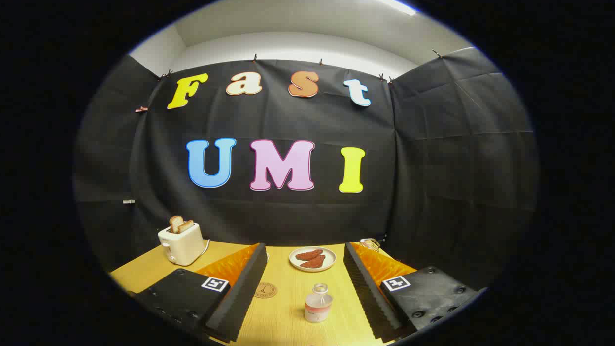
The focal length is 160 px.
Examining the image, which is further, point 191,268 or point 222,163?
point 222,163

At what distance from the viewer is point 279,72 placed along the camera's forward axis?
2.913ft

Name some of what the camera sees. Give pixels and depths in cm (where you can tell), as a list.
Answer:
- bottle (318, 303)
- plate (312, 259): 59.1 cm
- coaster (265, 290): 36.7 cm
- table (285, 320)

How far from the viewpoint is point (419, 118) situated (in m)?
0.84

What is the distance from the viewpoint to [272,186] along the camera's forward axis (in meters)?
0.84

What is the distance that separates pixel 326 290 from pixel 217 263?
245 millimetres

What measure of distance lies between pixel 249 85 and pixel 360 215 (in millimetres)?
1182

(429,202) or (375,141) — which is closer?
(429,202)

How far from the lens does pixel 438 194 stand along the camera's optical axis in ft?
2.28

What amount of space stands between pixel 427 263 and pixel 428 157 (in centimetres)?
75.2

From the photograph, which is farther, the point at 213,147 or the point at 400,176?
the point at 400,176

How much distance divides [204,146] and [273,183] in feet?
1.59

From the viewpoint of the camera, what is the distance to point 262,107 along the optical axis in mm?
858

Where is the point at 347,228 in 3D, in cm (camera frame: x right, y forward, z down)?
(24.2, 89.8, 38.4)

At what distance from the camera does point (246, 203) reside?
2.664 ft

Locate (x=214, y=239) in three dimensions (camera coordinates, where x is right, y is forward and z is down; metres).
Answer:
(-0.553, 0.760, 0.441)

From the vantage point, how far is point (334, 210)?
890 mm

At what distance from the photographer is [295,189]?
0.86 meters
